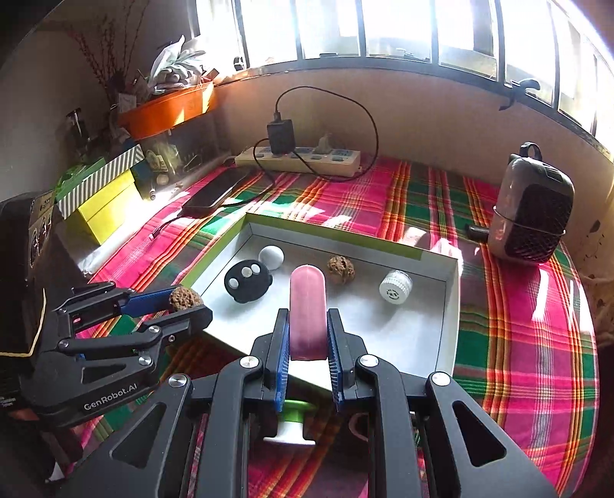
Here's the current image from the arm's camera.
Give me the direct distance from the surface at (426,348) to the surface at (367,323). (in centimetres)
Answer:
5.8 centimetres.
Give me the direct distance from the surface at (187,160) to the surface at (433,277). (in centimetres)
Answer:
57.1 centimetres.
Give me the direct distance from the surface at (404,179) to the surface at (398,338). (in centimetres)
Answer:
30.4 centimetres.
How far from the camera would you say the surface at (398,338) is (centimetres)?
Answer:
18.2 centimetres.
